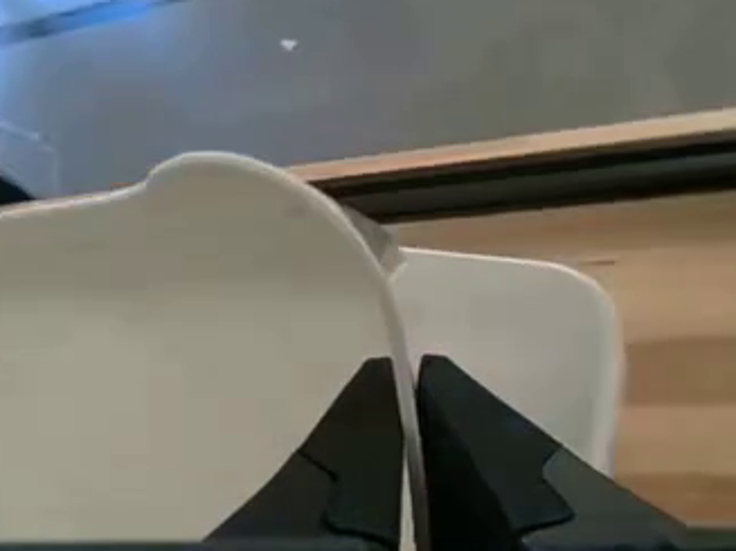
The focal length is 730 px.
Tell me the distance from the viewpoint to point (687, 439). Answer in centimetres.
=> 29.0 cm.
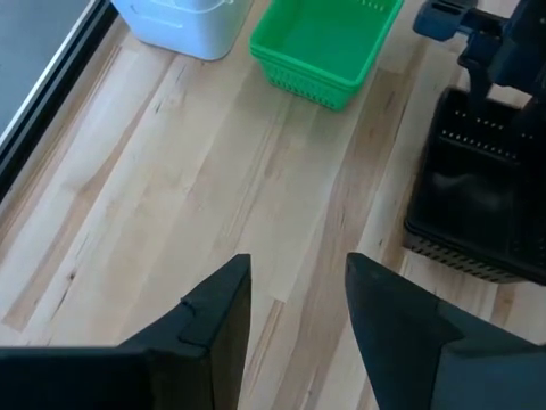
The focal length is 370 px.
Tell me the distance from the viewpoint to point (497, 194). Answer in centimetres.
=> 36.3 cm.
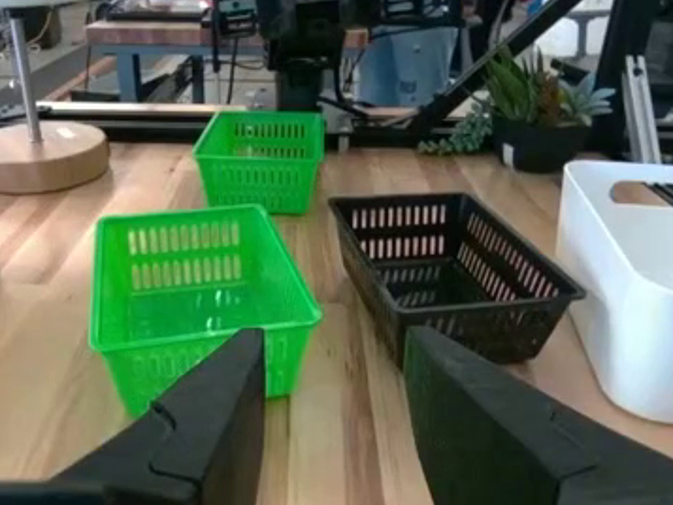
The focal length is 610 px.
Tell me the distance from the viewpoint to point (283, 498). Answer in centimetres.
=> 27.2 cm.
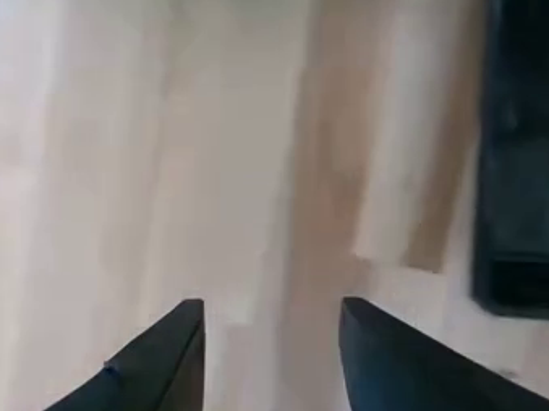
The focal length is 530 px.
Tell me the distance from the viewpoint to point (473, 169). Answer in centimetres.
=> 26.2 cm.
